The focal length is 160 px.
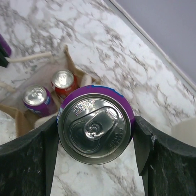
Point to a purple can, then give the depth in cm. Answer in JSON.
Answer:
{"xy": [95, 129], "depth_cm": 11.7}

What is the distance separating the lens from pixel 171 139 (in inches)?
3.40

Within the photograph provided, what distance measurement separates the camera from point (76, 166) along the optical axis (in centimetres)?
44.4

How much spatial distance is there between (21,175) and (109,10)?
70.5 cm

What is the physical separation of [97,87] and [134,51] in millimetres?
514

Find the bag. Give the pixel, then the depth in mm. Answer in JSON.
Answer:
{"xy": [21, 119], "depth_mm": 339}

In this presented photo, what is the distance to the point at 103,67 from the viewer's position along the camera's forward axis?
1.826ft

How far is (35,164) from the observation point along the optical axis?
0.289 ft

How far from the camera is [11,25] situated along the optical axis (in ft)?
1.949

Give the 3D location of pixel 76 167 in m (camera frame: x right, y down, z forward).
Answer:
(-0.060, 0.192, 0.444)

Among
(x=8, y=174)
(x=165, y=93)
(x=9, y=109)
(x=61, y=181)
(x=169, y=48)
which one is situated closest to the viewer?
(x=8, y=174)

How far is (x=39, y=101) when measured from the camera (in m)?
0.383

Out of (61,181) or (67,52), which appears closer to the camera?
(67,52)

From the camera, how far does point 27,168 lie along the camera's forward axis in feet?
0.258

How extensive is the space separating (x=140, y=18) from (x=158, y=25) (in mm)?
89

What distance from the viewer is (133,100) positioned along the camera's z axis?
0.522 m

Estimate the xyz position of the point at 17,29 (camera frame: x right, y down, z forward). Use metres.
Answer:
(-0.293, -0.249, 0.590)

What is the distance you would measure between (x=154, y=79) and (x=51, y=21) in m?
0.437
